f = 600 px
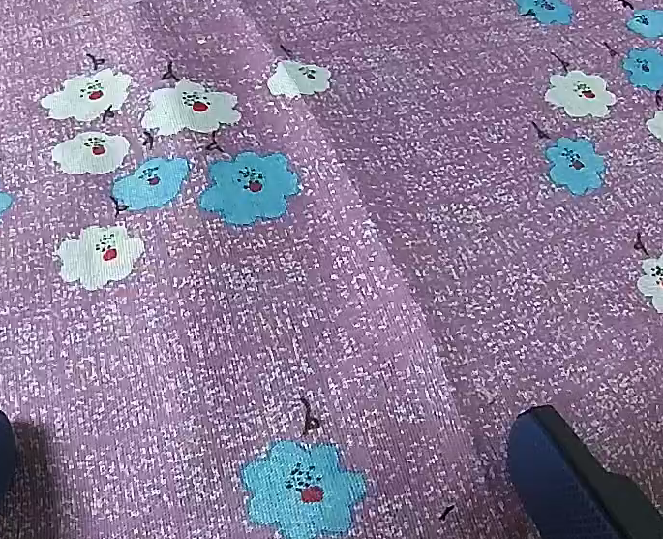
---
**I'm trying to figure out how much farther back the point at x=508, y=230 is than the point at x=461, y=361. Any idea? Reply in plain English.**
Compared with the point at x=461, y=361, the point at x=508, y=230 is farther from the lens by 2.0 cm.

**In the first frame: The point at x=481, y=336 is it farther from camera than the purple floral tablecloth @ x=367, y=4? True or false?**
False.

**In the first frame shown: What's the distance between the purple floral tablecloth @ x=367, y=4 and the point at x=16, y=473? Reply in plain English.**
The distance of the purple floral tablecloth @ x=367, y=4 from the point at x=16, y=473 is about 18.0 cm.

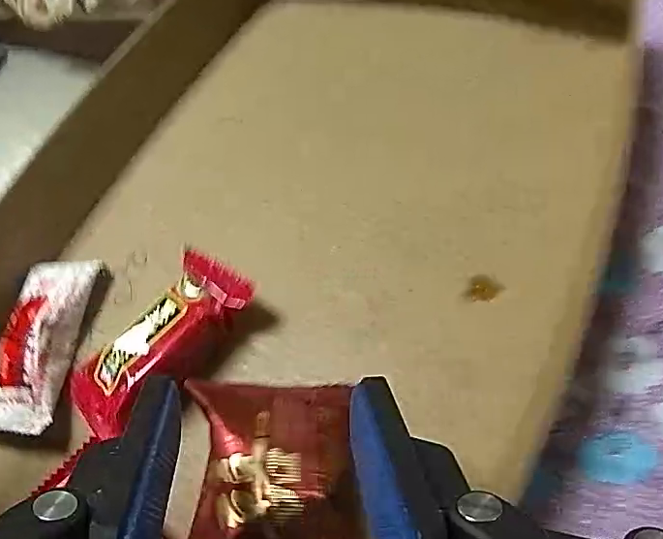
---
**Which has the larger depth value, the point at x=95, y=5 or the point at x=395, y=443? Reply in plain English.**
From the camera's viewpoint, the farther of the point at x=95, y=5 and the point at x=395, y=443 is the point at x=95, y=5.

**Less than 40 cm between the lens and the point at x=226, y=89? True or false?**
True.

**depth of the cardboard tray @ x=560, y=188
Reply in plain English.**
Along the camera's viewing axis, the cardboard tray @ x=560, y=188 is 19.4 cm out.

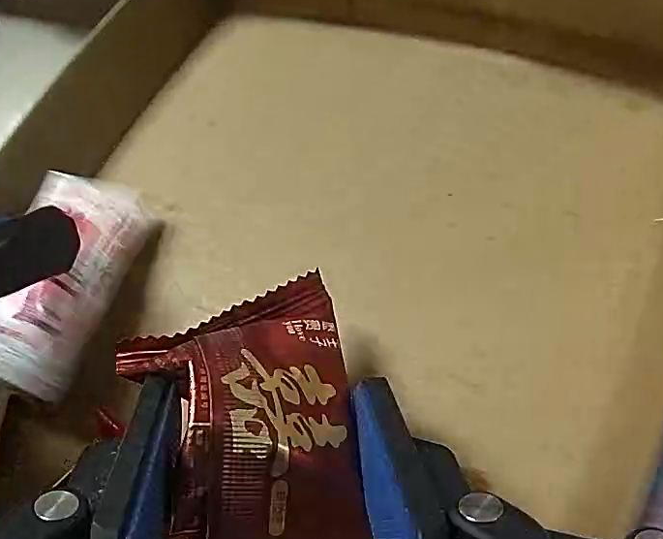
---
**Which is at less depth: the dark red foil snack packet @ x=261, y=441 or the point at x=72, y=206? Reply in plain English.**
In the depth comparison of the dark red foil snack packet @ x=261, y=441 and the point at x=72, y=206, the closer one is the dark red foil snack packet @ x=261, y=441.

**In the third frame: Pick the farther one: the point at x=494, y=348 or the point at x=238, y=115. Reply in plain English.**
Of the two, the point at x=494, y=348 and the point at x=238, y=115, the farther is the point at x=238, y=115.

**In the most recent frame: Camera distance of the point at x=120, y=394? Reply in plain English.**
The z-distance from the camera to the point at x=120, y=394 is 16.6 cm.

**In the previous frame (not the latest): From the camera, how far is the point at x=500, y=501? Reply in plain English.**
By my estimate, the point at x=500, y=501 is 8.4 cm from the camera.

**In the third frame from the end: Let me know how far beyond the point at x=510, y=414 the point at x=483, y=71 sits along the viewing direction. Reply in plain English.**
The front-to-back separation from the point at x=510, y=414 back to the point at x=483, y=71 is 6.0 cm.

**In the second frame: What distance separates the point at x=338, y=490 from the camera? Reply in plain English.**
Looking through the camera, the point at x=338, y=490 is about 13.9 cm away.

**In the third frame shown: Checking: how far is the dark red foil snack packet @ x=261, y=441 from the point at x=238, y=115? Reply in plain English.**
The point at x=238, y=115 lies at a distance from the dark red foil snack packet @ x=261, y=441 of about 13.6 cm.

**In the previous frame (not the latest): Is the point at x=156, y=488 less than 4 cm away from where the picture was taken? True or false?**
False.

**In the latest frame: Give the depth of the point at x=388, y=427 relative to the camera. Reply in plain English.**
The point at x=388, y=427 sits 10.2 cm from the camera.

